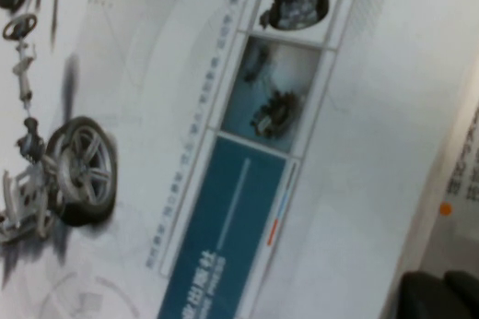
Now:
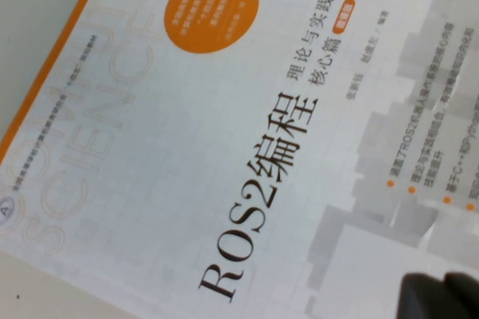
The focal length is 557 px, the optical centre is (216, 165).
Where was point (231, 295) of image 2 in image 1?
out of view
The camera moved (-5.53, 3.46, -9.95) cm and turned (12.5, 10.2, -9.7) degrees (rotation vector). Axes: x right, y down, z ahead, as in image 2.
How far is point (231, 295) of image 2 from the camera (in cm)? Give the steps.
In image 1: out of view, so can't triangulate
Depth by eye ~ 23.7 cm
